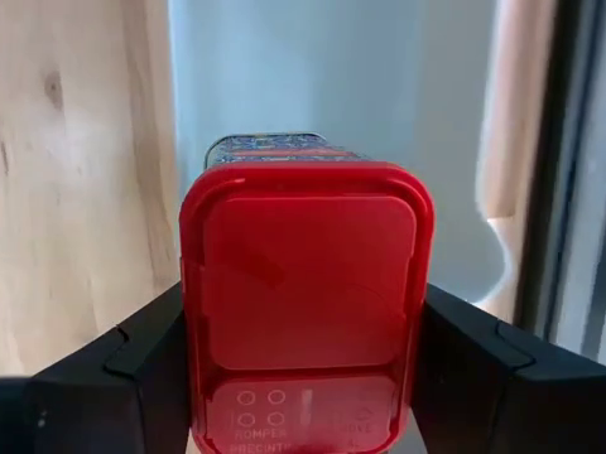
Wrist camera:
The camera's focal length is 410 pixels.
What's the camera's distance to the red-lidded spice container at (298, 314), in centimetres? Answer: around 7.6 cm
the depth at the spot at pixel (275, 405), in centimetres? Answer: around 8.2 cm
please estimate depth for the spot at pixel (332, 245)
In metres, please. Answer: around 0.074 m
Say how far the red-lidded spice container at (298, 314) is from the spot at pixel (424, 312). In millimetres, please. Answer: around 27 mm
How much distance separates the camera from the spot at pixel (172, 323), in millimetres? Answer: around 74 mm
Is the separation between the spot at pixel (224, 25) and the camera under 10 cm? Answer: no
